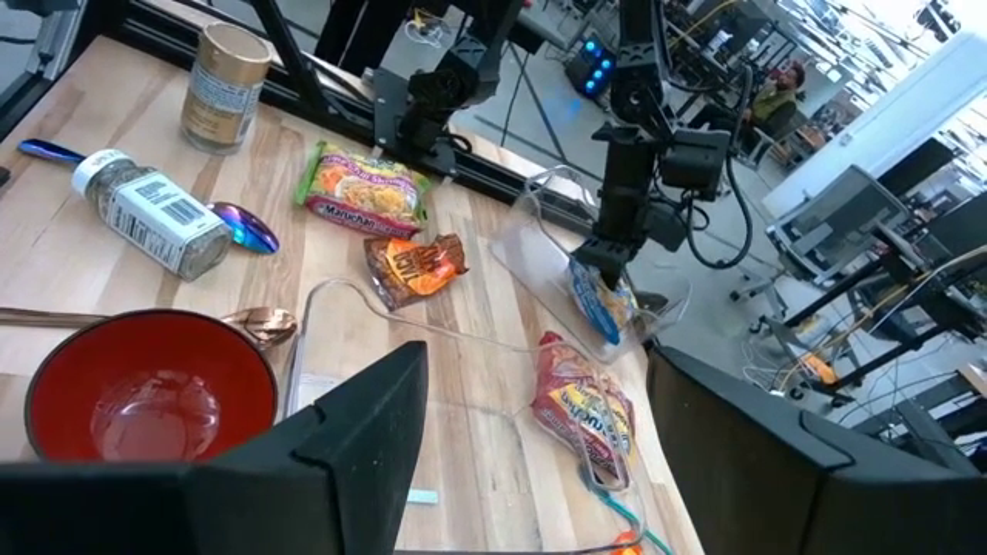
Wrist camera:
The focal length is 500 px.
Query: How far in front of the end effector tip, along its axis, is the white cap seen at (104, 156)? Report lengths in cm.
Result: 28 centimeters.
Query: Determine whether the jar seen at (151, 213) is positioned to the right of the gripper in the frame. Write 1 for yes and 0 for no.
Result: 0
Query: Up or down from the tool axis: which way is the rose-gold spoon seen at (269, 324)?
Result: Down.
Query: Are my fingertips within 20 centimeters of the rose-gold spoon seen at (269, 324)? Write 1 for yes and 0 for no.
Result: 0
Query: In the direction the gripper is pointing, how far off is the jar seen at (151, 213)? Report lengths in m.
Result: 0.27 meters.
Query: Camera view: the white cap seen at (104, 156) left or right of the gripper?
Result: Left.
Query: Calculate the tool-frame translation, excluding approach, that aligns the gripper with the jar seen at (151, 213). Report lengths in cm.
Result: Left by 26 centimeters, down by 3 centimeters.
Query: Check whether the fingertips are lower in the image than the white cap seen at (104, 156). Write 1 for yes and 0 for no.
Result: 1.
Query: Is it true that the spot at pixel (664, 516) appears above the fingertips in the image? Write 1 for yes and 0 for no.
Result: 0.
